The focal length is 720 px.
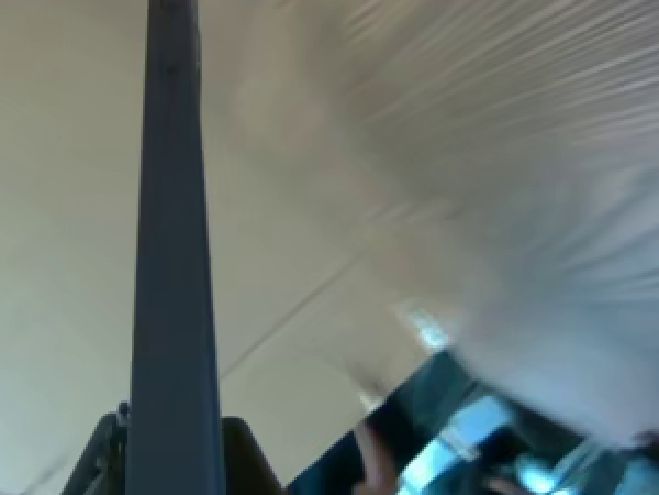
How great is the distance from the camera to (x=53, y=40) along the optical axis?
2.708 ft

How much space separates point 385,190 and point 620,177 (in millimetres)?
284

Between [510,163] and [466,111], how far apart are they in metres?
0.031

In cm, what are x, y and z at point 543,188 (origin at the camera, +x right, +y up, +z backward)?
(9.1, 2.7, -33.0)

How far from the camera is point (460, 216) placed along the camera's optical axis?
45.3 centimetres

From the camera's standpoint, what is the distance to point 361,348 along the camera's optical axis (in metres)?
0.929

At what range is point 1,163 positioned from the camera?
812 millimetres

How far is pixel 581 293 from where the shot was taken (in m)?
0.394

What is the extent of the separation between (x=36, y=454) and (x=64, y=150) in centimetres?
37.0

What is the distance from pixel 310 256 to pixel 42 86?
39.4 cm

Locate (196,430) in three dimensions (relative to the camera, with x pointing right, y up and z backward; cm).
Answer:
(-1.2, -1.7, -6.6)

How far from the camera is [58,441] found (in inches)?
33.01

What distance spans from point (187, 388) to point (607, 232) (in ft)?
0.913

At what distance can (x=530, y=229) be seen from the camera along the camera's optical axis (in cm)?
38.2

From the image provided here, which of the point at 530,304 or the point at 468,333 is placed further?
the point at 468,333

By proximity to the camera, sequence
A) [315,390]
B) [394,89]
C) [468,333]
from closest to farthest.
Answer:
[394,89], [468,333], [315,390]

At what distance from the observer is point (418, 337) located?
3.091ft

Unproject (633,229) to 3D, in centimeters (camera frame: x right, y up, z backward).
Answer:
(11.4, 0.8, -29.7)

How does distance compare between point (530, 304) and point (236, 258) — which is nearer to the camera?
point (530, 304)

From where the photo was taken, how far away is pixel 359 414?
0.934m

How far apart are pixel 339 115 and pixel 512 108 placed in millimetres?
208

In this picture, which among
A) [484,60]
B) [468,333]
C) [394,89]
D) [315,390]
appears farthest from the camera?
[315,390]

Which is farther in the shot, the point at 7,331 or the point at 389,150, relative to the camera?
the point at 7,331
